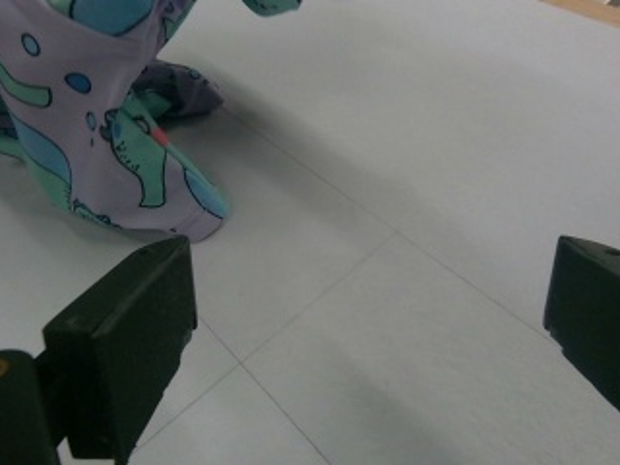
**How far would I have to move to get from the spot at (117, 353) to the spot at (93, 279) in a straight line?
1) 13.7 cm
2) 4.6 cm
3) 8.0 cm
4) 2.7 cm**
1)

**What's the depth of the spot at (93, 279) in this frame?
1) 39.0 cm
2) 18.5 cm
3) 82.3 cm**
2)

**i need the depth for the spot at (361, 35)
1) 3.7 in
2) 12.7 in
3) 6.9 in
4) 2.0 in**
2)

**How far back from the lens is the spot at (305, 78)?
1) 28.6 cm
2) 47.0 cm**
1)

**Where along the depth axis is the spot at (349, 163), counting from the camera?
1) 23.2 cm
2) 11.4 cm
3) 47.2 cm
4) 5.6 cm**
1)

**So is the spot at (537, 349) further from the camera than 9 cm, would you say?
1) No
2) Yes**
2)

